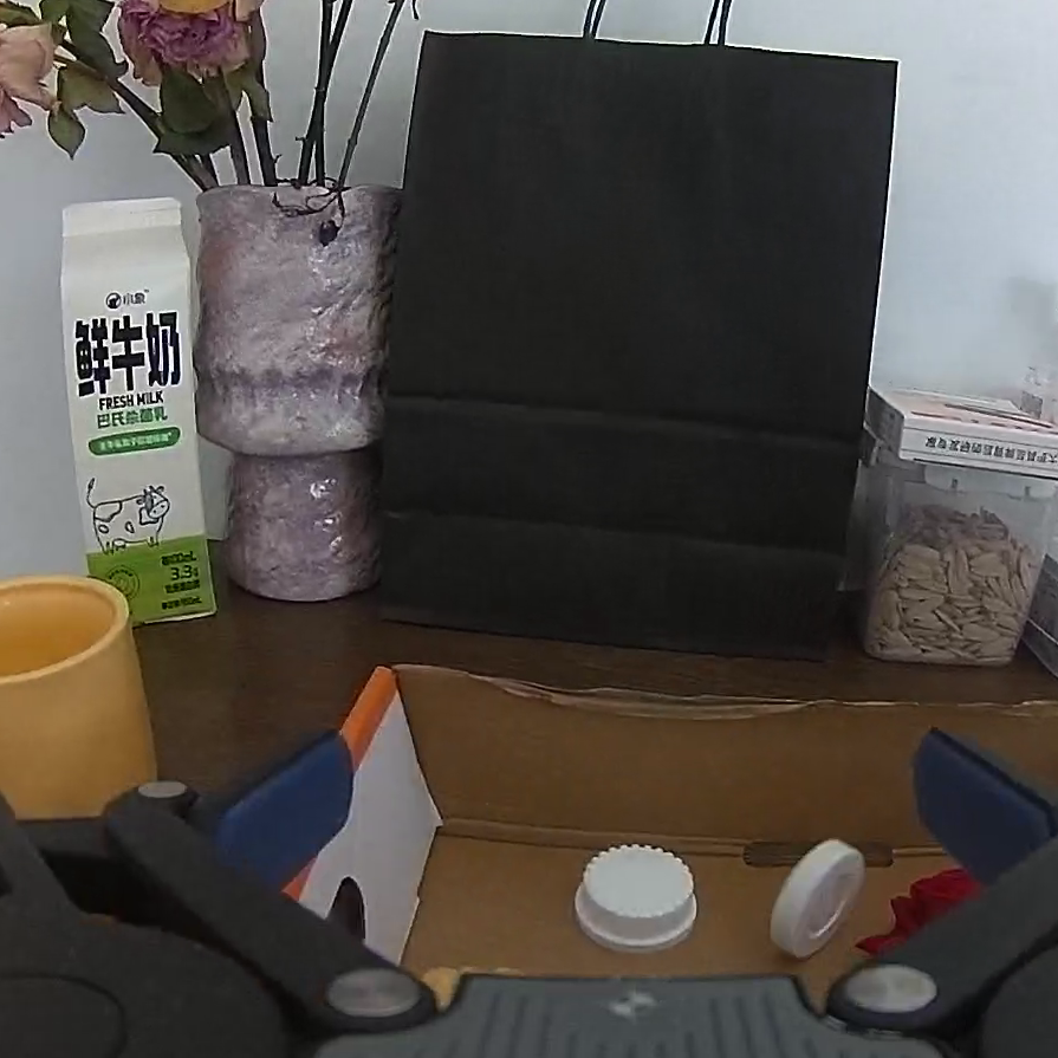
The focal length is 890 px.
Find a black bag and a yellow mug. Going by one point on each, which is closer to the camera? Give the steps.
Black bag: pixel (642, 238), depth ≈ 43.5 cm
Yellow mug: pixel (32, 696), depth ≈ 24.6 cm
Compare the depths: 24.6 < 43.5
Closer: yellow mug
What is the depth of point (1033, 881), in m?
0.073
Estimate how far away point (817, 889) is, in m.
0.256
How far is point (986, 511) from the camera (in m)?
0.455
